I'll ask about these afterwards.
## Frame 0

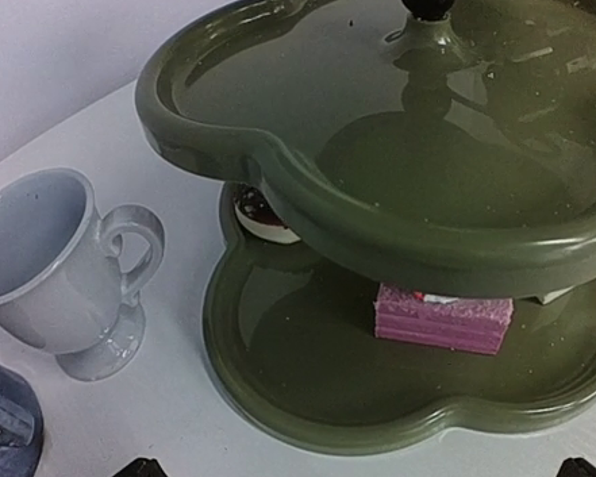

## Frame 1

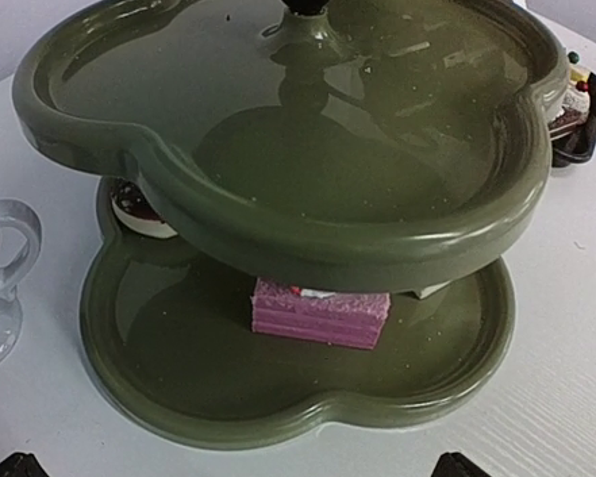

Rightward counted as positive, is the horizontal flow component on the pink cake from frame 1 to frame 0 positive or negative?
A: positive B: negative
A
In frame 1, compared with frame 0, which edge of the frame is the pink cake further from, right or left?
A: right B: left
A
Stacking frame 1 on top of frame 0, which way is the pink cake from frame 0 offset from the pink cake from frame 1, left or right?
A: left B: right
B
